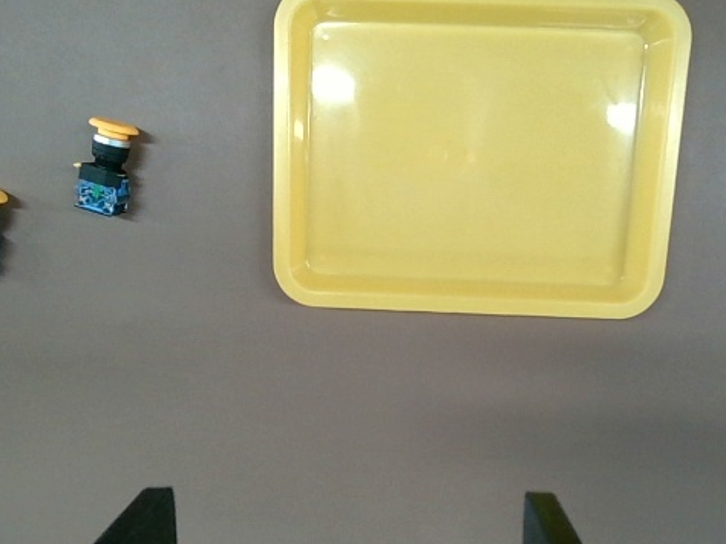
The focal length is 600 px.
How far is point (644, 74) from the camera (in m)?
0.498
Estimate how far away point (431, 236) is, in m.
0.528
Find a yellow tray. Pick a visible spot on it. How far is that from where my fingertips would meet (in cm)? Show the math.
Where the fingertips would meet: pixel (355, 504), depth ~ 16.4 cm
Yellow tray: pixel (477, 137), depth ~ 51.2 cm
Ahead = object depth - fingertip depth = 51.2 - 16.4 = 34.8 cm
Right of the fingertips ~ 8.2 cm
Down from the fingertips ~ -19.1 cm
Straight-line distance = sqrt(ahead**2 + right**2 + down**2) = sqrt(34.8**2 + 8.2**2 + (-19.1)**2) = 40.5 cm
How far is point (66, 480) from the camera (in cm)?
58.0
